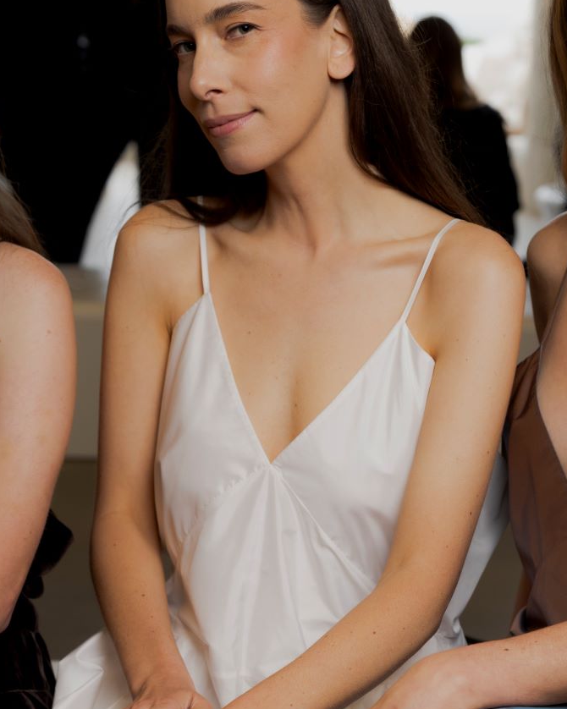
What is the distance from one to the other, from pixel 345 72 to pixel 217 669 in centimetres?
76

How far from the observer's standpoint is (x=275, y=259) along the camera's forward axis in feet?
6.92

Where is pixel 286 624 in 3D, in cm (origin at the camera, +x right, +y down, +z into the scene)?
(0, 33, 194)

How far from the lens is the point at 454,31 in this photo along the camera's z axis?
550cm

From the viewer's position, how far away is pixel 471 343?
6.36 ft

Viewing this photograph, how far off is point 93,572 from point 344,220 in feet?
1.84

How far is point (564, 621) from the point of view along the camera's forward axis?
1.74 metres

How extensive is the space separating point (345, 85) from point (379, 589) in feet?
2.16

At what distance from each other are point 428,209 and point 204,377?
0.37 metres

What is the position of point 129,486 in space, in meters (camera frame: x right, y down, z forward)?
(-0.20, 0.17, 2.09)

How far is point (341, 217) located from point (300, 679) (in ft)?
2.09

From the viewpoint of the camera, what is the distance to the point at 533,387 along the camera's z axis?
2.03 meters

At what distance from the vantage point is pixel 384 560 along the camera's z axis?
2.00 m

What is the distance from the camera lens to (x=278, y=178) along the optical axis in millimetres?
2097

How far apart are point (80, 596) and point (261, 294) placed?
221 centimetres

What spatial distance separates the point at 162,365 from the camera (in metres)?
2.13

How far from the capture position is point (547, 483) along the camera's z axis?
1.92 metres

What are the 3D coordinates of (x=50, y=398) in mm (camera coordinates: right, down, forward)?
(-293, 56, 2005)
